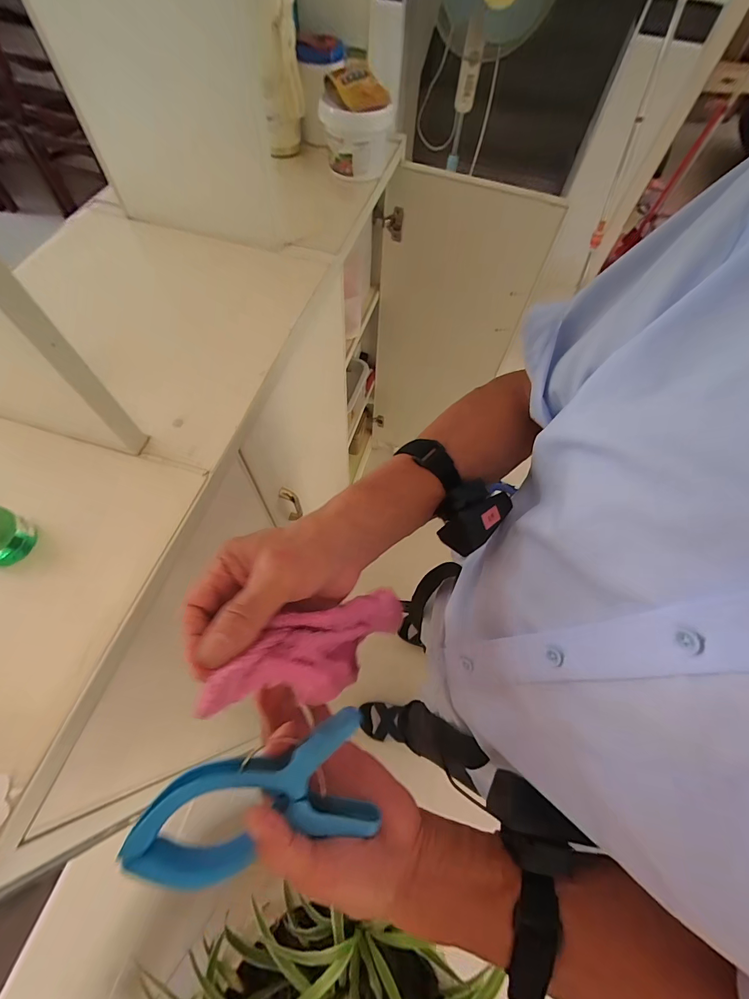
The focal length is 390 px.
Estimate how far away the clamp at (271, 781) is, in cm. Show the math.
Edges: (132, 875), (371, 804)
Real size: about 16.0 cm
Size in pixels = sqrt((371 - 132)^2 + (875 - 804)^2) = 249 px
Distance = focal length * real size / size in pixels = 390 * 16.0 / 249 = 25.1 cm
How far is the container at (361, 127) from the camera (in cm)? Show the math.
Edges: (356, 59), (356, 179)
Real size: about 19.2 cm
Size in pixels = 179 - 59 = 120 px
Distance = focal length * real size / size in pixels = 390 * 19.2 / 120 = 62.4 cm
